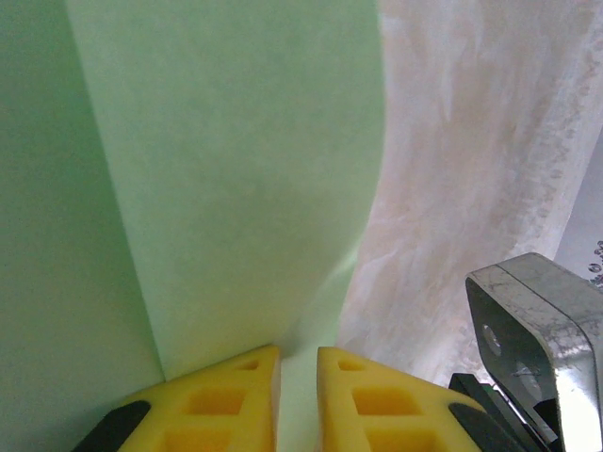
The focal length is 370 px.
### Is pixel <315, 384> more than 8 cm from where the picture was taken? Return JSON.
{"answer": true}

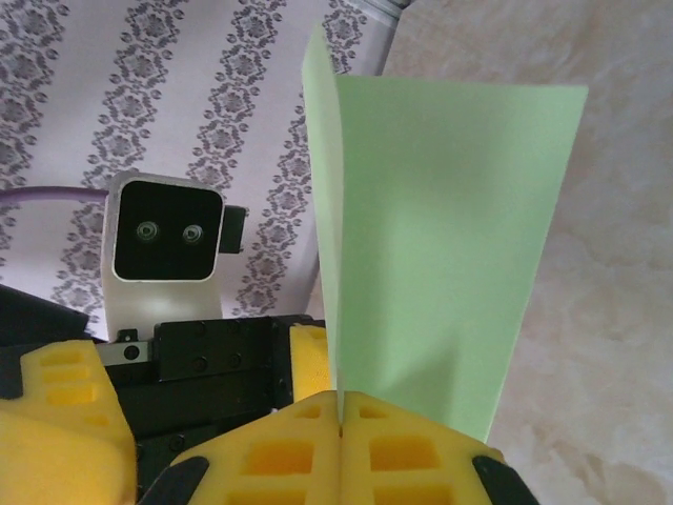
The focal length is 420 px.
### Is pixel <305, 15> more than 100 cm from where the picture was taken? Return JSON.
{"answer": false}

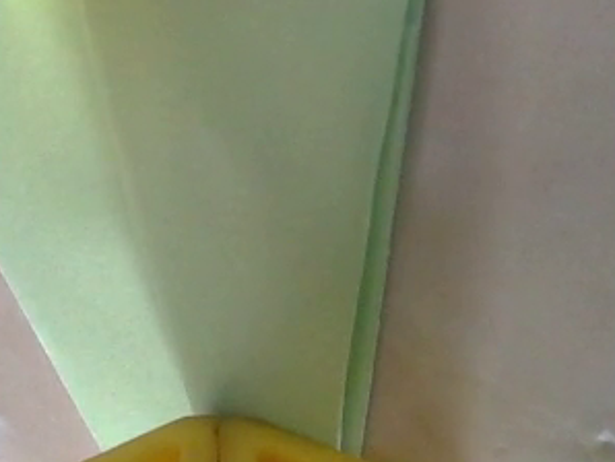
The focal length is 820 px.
### Is pixel <263, 145> more than 5 cm from where the picture was taken? Return JSON.
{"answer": true}

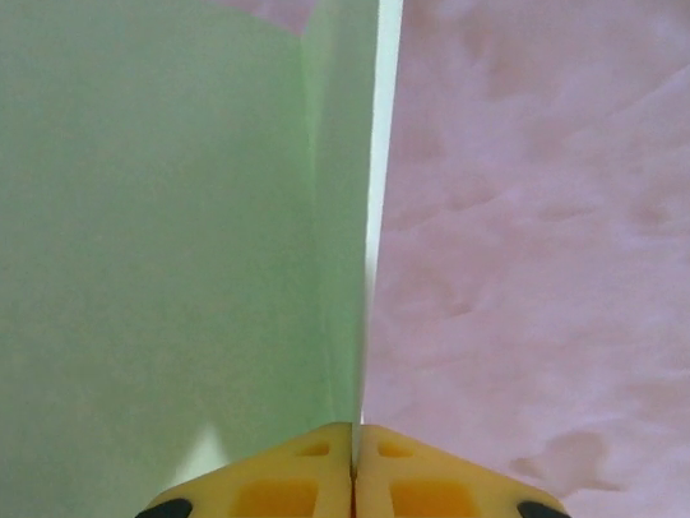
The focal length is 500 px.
### Is pixel <347, 472> more than 5 cm from where the picture was taken? Return JSON.
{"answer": true}

